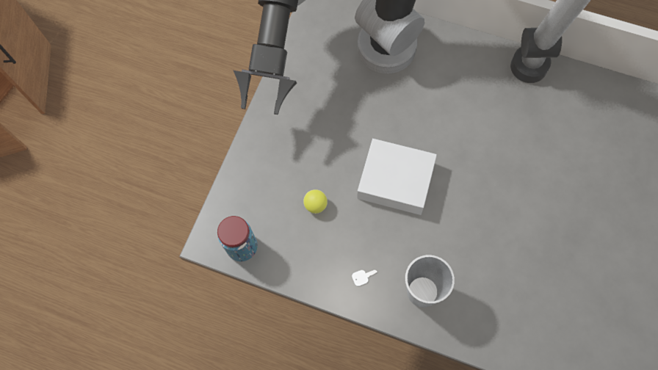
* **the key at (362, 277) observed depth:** 1.26 metres
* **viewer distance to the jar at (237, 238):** 1.18 metres
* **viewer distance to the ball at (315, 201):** 1.27 metres
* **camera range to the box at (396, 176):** 1.28 metres
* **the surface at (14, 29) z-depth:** 2.21 metres
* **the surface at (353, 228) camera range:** 1.30 metres
